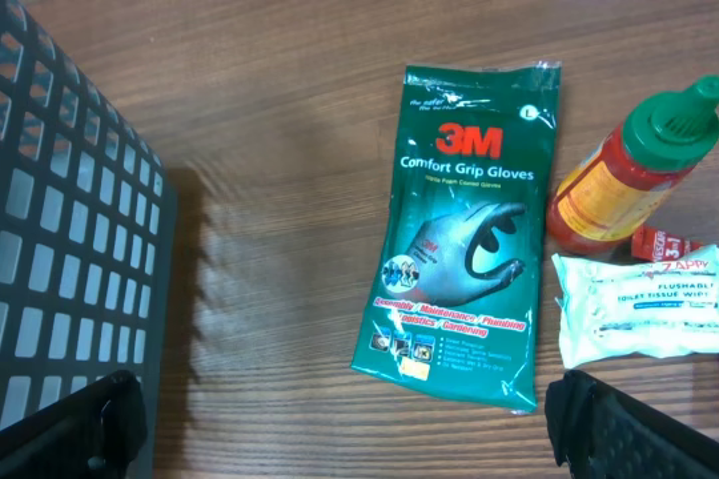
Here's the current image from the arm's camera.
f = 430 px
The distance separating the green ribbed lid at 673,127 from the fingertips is 0.215 meters.
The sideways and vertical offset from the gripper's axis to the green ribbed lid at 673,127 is 0.157 meters to the right and 0.030 meters up.
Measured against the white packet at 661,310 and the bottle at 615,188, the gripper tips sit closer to the bottle.
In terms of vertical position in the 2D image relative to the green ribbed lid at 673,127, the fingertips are further down.
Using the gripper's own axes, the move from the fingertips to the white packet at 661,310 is 0.213 meters to the right, 0.102 meters down and 0.174 meters forward.
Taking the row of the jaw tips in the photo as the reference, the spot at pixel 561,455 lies below it.
